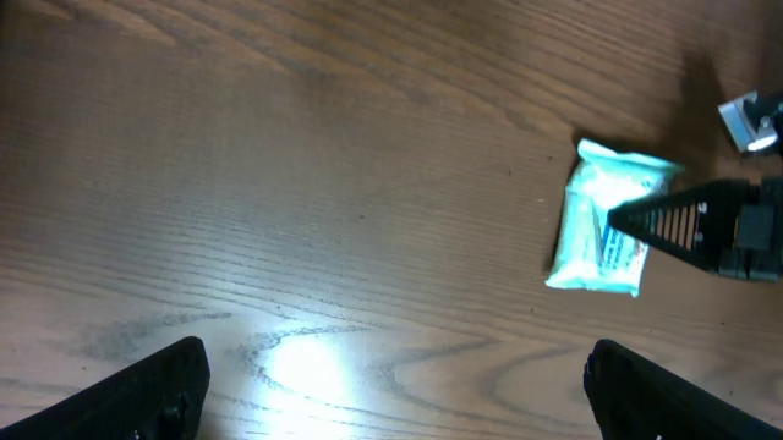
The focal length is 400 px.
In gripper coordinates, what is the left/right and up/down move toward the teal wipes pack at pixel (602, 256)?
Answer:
right 18.0 cm, down 10.5 cm
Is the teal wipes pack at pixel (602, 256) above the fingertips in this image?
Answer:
yes
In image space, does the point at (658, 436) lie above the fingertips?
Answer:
no
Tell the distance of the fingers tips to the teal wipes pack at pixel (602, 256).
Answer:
roughly 30.5 cm
